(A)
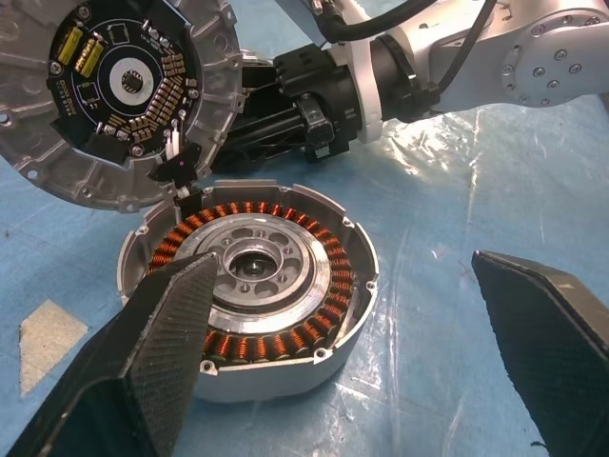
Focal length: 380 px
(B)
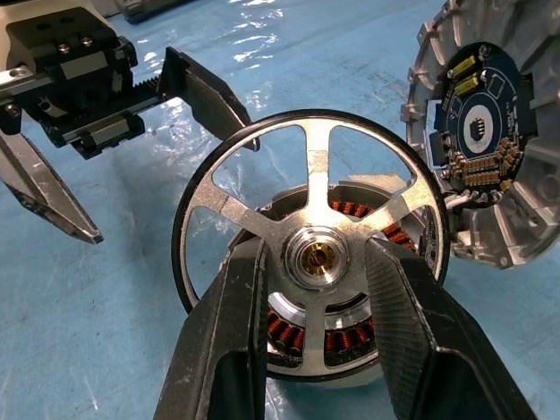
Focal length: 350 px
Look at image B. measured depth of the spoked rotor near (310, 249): 98 mm.
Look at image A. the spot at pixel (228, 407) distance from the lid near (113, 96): 116 mm.
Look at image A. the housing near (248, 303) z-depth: 127 mm.
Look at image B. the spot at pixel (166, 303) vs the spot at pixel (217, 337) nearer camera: The spot at pixel (217, 337).
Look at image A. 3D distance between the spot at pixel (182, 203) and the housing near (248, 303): 58 mm.
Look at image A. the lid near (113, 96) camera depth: 128 mm.
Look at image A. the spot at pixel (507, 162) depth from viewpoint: 267 mm.
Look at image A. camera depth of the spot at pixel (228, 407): 133 mm.
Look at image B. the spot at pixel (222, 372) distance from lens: 58 mm.
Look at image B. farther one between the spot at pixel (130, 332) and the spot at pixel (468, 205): The spot at pixel (130, 332).
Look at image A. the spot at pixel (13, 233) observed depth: 176 mm.
